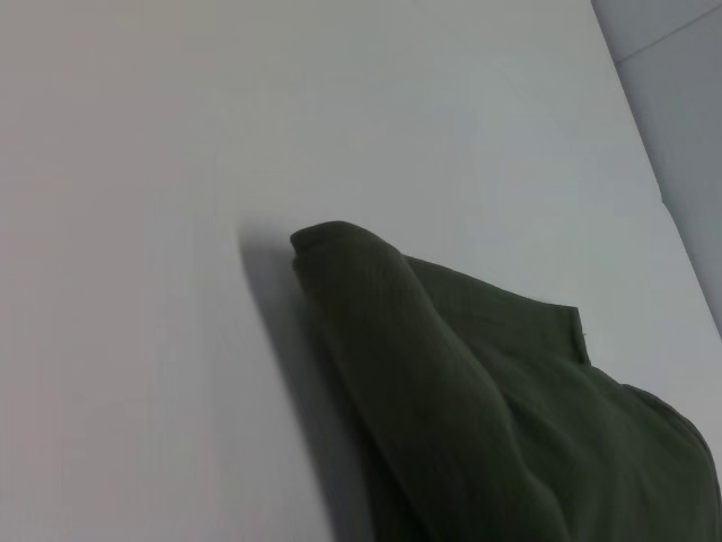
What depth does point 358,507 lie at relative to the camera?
202 millimetres

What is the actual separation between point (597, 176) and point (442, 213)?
308 mm

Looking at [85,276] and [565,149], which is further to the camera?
[565,149]

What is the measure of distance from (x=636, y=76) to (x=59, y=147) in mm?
806

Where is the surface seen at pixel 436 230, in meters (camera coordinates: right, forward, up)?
(0.037, 0.311, 0.020)

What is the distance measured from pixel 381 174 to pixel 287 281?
9.3 centimetres

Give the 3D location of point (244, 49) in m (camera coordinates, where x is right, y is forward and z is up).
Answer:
(-0.039, 0.247, 0.081)

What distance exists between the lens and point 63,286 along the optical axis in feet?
0.508

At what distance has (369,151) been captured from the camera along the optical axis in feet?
0.954

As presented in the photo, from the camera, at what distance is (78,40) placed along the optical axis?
188 millimetres

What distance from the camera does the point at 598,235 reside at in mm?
516

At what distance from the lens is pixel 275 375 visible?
0.196 meters

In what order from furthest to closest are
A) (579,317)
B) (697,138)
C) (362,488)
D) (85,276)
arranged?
(697,138) > (579,317) > (362,488) > (85,276)

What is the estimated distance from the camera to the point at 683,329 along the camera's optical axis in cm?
61.4

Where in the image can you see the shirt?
(474,405)

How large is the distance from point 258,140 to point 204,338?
0.267 ft

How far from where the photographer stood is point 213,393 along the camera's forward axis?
0.580ft
